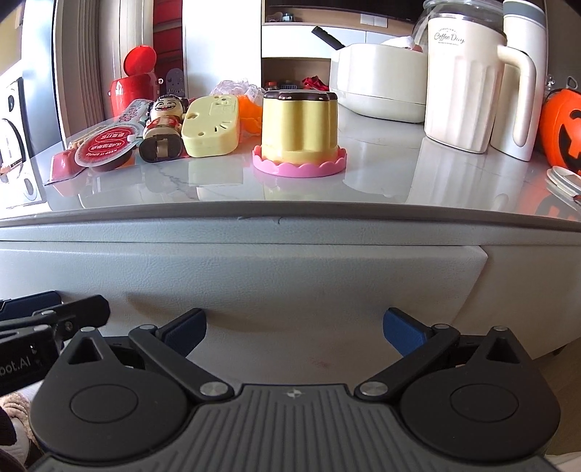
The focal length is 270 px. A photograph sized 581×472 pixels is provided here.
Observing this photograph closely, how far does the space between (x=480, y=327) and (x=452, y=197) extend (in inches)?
5.10

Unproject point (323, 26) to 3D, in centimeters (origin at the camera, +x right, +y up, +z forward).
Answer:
(16.1, 120.7, 112.0)

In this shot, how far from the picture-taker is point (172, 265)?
130 millimetres

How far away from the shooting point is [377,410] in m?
0.047

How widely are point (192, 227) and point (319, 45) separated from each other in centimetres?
154.0

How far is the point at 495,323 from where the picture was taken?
0.600 ft

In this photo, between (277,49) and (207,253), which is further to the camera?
(277,49)

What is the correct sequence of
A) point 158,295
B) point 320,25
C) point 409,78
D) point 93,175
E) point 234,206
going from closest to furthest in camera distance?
point 234,206, point 158,295, point 93,175, point 409,78, point 320,25

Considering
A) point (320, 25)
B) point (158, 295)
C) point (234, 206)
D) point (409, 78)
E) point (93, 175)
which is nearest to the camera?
point (234, 206)

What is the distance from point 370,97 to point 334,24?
4.882 ft

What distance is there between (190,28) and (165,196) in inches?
64.19

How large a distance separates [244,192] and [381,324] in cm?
11.1

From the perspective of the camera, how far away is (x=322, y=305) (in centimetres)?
14.5

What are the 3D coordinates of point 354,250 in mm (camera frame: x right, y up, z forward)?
(29, -2, 129)

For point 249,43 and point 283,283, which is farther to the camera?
point 249,43

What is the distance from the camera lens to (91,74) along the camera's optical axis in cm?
96.4

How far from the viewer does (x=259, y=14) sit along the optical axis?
1061mm

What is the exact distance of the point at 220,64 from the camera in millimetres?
1233

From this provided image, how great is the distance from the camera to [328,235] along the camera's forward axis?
0.415ft

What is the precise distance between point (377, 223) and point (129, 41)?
1.673 m

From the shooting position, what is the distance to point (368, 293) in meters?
0.141

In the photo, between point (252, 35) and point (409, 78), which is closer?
point (409, 78)

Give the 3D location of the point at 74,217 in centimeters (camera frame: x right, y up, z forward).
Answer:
(-12.9, 1.7, 12.0)
